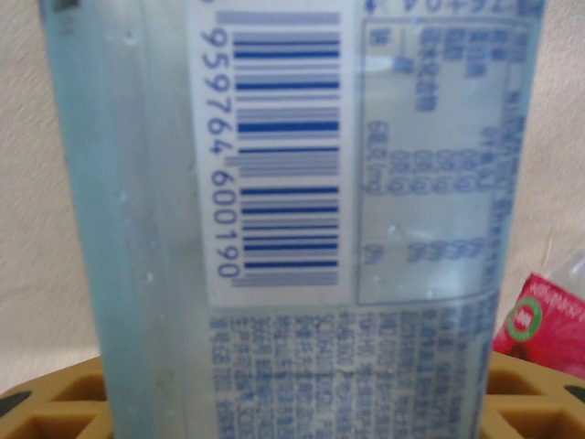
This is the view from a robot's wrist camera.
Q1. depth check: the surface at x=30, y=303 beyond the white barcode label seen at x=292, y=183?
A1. yes

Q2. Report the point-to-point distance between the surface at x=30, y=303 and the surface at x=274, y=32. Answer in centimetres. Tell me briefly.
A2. Approximately 10cm.

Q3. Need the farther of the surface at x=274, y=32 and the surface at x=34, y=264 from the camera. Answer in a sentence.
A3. It's the surface at x=34, y=264.

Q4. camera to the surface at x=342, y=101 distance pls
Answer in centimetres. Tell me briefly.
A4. Approximately 4cm.

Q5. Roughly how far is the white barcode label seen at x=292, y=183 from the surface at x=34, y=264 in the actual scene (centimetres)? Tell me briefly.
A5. ~8cm

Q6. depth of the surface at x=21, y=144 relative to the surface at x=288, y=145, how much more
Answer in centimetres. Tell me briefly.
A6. Roughly 4cm.

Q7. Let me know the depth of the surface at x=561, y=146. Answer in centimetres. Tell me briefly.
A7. Somewhere near 10cm.

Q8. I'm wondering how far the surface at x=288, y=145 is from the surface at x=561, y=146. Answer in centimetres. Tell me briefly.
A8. Best guess: 10cm.

